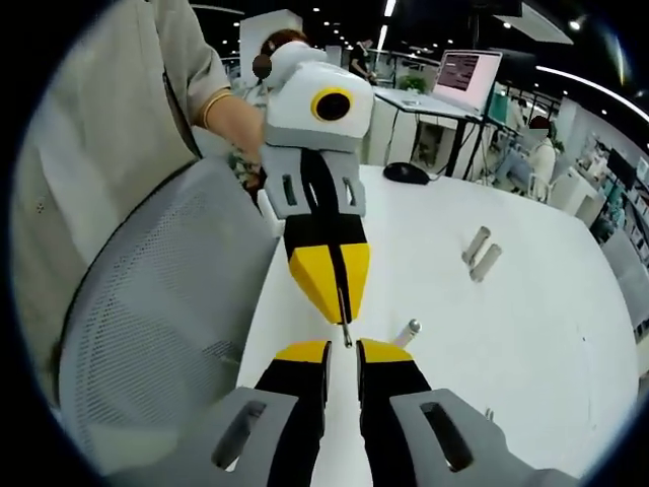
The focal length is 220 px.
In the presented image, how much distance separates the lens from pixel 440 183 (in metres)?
0.47

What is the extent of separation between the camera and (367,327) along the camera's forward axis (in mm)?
231

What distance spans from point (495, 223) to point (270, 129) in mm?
468

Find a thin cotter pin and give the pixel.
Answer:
[347, 335]

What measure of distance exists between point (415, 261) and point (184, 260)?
30.2 centimetres

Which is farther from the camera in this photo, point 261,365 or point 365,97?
point 261,365

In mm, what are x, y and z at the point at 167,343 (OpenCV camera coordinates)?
(-179, 103, 160)

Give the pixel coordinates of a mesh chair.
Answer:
(152,334)

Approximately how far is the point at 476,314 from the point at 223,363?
347 mm

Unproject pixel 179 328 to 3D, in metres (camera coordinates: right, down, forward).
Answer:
(-0.172, 0.090, 0.179)

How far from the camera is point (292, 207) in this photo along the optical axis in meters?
0.13

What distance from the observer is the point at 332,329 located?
22.8cm

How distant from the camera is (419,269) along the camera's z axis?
0.951 feet

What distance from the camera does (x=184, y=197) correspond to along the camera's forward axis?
19.4 cm

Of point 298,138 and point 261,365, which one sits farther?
point 261,365

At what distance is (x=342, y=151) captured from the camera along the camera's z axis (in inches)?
6.40

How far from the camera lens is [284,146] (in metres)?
0.14

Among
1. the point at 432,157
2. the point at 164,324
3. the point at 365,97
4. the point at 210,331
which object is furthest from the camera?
the point at 432,157

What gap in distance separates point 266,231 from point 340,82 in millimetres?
245
